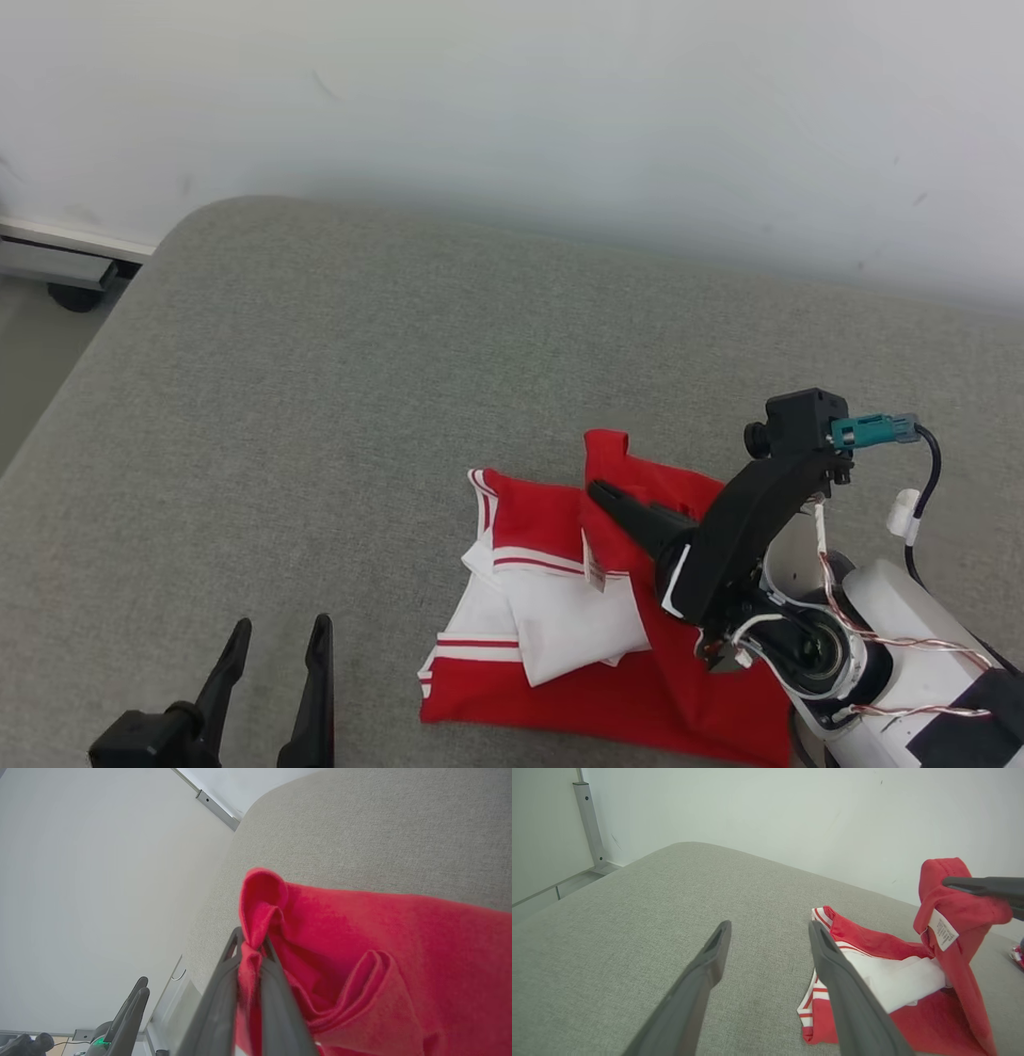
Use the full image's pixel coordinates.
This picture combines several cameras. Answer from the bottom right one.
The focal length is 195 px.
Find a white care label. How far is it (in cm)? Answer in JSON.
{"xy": [943, 929], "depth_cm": 16.7}
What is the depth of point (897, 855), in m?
0.579
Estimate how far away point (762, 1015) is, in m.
0.184
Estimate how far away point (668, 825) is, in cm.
65.0
